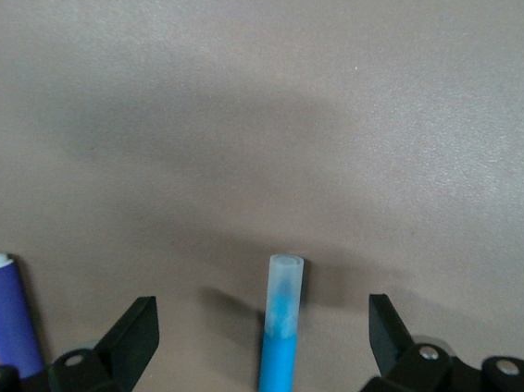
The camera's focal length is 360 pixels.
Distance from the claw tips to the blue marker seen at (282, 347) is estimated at 0.02 m.
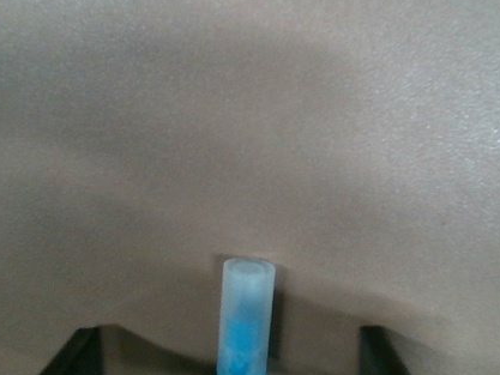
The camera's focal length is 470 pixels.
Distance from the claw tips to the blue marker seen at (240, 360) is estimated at 0.03 m.
